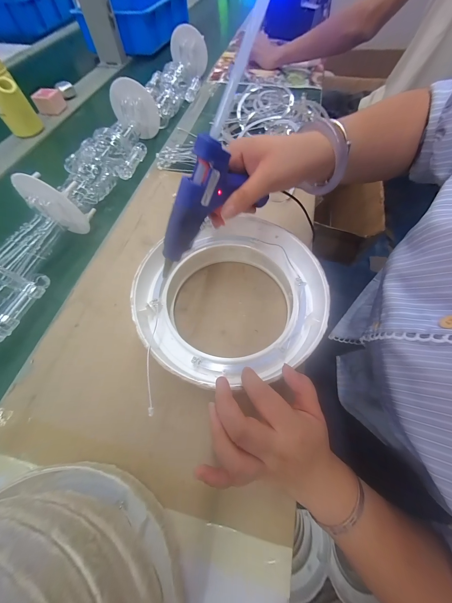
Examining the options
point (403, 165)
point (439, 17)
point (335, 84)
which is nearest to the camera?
point (403, 165)

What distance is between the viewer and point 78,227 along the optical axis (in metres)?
0.355

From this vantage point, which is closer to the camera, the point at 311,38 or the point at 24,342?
the point at 24,342

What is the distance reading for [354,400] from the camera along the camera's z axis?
0.334 m

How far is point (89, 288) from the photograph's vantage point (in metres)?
0.309

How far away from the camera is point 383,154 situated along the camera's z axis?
0.265 m

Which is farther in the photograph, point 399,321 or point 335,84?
point 335,84

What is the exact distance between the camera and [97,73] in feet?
2.159

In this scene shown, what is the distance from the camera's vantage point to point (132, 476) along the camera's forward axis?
21.5cm

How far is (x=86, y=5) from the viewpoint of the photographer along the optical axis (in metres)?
0.589

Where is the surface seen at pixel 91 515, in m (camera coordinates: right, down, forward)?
(-0.098, 0.156, 0.157)

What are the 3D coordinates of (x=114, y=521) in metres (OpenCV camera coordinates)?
(-0.085, 0.167, 0.163)

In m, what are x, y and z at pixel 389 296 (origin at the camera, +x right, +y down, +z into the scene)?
(0.170, -0.006, 0.224)

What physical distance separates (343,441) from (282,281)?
23.4cm

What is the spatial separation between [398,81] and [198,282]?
828mm

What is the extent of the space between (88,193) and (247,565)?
525 millimetres

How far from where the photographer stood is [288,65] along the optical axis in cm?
64.4

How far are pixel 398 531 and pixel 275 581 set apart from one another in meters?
0.118

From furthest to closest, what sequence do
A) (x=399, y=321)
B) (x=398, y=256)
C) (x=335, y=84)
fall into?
(x=335, y=84) > (x=398, y=256) > (x=399, y=321)

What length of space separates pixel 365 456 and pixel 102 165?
0.599 metres

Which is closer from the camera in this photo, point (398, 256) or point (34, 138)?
point (398, 256)

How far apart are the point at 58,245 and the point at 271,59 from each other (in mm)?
786

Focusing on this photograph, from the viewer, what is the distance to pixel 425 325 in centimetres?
18.9
